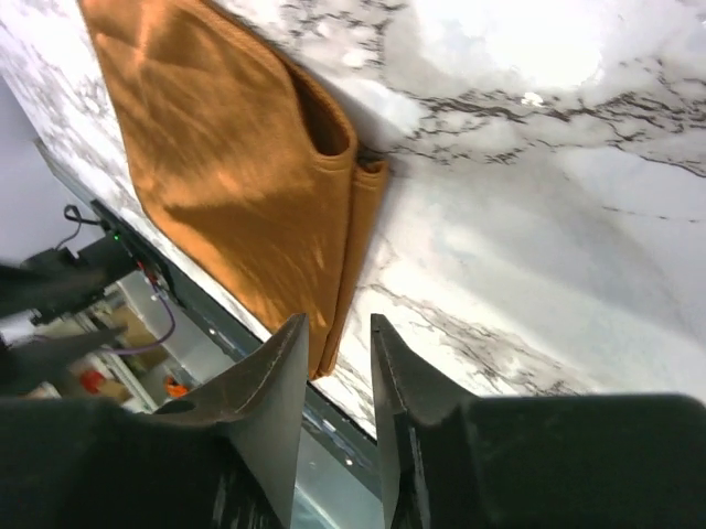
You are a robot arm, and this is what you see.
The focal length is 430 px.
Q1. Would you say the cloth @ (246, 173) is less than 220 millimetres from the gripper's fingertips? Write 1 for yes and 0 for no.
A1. 1

